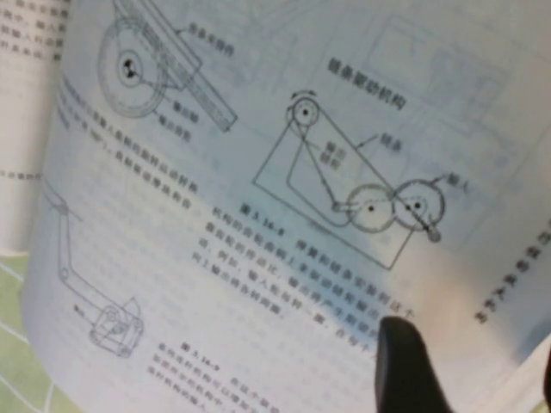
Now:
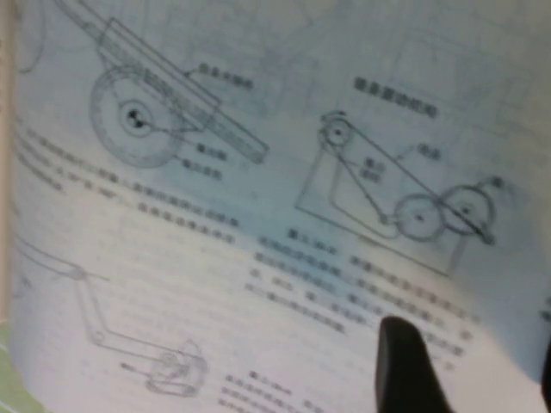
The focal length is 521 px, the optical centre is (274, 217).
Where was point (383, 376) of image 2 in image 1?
on the gripper
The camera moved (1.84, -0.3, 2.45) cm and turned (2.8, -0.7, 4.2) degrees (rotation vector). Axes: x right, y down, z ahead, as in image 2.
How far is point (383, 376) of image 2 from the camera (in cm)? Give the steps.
In image 1: it moves with the camera, so can't triangulate
Depth ≈ 9.3 cm
